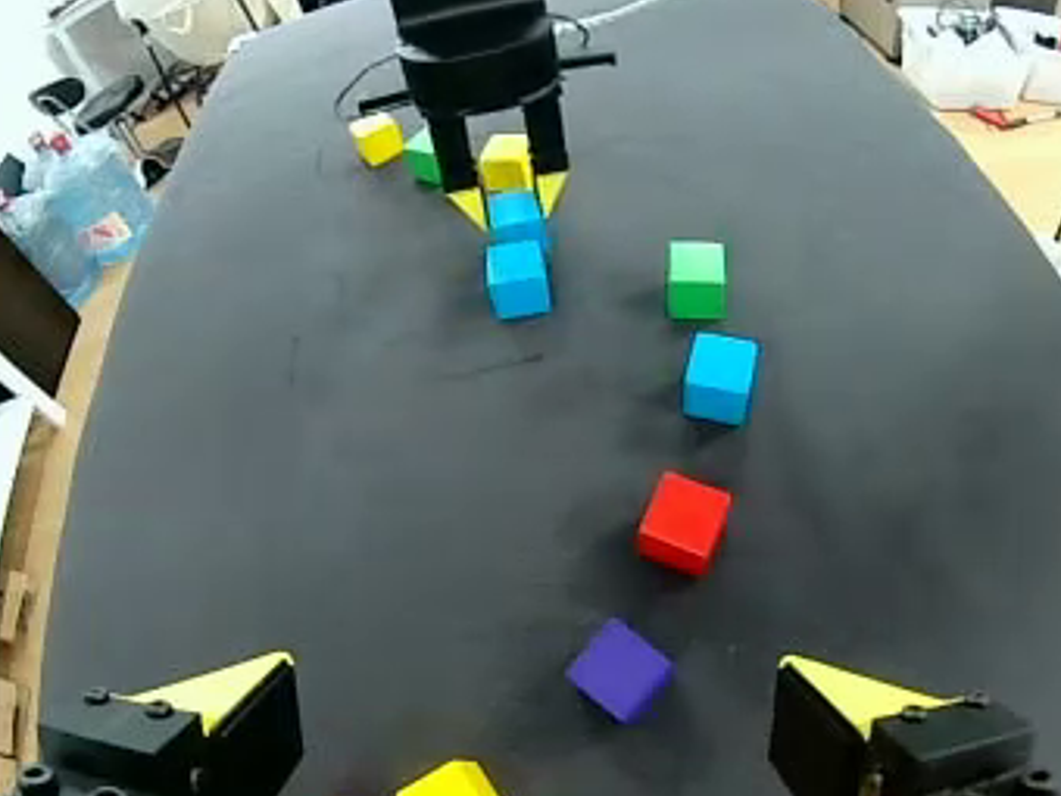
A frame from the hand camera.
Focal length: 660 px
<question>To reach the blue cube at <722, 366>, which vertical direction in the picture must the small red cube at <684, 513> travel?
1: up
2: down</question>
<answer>1</answer>
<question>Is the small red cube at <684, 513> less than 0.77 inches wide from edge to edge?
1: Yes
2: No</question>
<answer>2</answer>
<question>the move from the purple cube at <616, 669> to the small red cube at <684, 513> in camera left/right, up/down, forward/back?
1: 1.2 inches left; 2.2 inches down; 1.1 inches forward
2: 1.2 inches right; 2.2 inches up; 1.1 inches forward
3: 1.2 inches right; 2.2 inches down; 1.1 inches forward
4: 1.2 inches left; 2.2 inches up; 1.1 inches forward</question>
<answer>2</answer>
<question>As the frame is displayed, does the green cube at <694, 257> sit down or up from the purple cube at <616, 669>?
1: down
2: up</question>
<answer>2</answer>
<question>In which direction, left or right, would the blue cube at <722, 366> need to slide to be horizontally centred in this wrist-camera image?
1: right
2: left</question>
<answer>2</answer>
